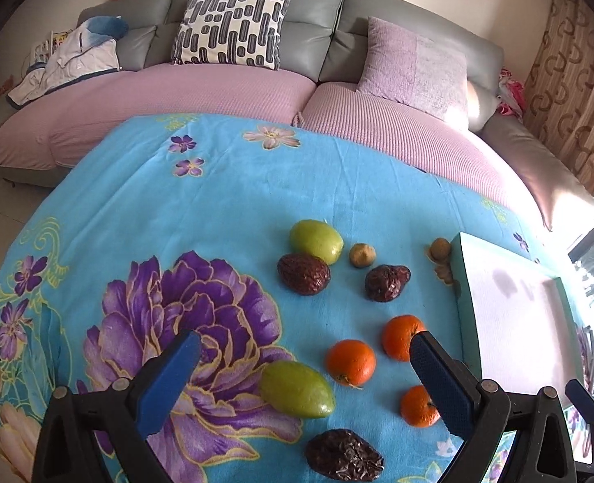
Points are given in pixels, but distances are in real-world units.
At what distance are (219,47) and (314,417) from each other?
90.6 centimetres

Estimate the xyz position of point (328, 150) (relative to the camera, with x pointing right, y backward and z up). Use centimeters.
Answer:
(4.6, -36.4, 13.9)

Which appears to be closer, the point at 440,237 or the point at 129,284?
the point at 129,284

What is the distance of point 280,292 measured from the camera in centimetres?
20.5

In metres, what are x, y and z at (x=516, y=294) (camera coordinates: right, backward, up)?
(0.309, -0.249, -0.068)

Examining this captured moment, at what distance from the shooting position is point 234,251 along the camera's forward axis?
0.22 meters

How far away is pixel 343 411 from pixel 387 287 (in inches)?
4.16

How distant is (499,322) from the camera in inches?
8.51

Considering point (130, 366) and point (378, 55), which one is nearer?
point (130, 366)

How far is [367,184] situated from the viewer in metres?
0.33

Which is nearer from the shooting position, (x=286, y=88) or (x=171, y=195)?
(x=171, y=195)

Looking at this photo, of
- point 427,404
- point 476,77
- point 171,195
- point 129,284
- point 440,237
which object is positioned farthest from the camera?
point 476,77

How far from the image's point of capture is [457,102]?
608 millimetres

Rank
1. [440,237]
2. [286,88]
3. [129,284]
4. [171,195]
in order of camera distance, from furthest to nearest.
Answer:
[286,88], [440,237], [171,195], [129,284]

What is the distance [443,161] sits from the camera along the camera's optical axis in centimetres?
45.1

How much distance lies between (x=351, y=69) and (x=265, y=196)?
0.78 metres

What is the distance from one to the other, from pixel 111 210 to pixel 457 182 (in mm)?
580

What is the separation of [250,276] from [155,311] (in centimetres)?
8.6

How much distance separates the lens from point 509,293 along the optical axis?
247mm

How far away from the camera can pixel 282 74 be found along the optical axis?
67.3 centimetres

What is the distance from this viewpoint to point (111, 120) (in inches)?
16.89

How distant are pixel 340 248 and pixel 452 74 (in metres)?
0.83

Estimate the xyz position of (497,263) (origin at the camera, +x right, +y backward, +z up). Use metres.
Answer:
(0.280, -0.270, -0.026)
